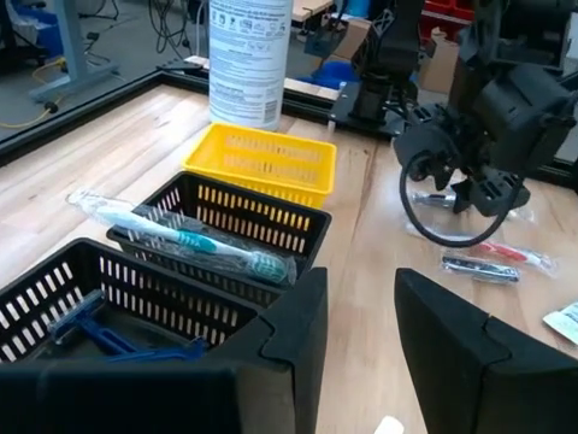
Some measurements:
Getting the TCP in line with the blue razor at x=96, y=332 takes eighteen centimetres to the left and twelve centimetres down.
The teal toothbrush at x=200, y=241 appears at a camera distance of thirty-two centimetres.
